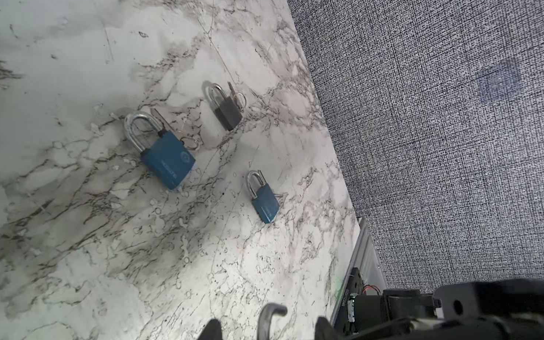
Question: Which is at a greater distance from the camera, the small blue padlock at [264, 201] or the large blue padlock at [166, 160]?
Answer: the small blue padlock

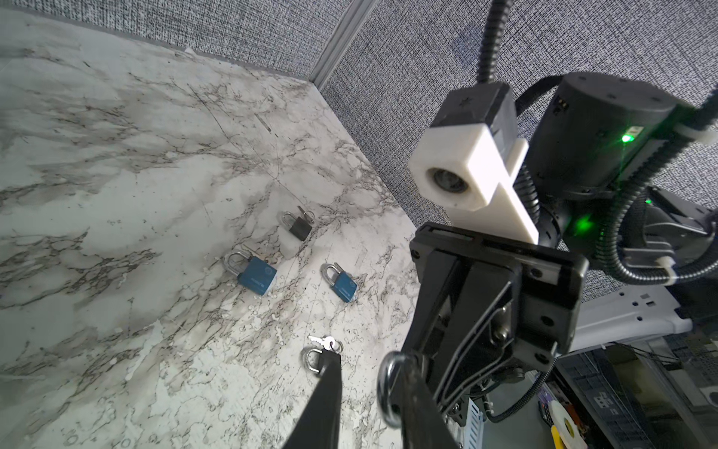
Question: Which is at a greater distance from the camera, the shackle at [388, 382] or the silver key at [324, 342]?
Answer: the silver key

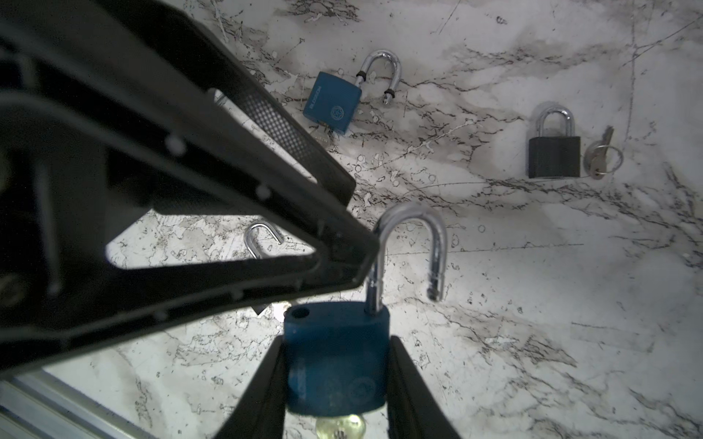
Question: Which is at a greater distance from the camera, the blue padlock at [337, 365] or pixel [418, 194]?
Answer: pixel [418, 194]

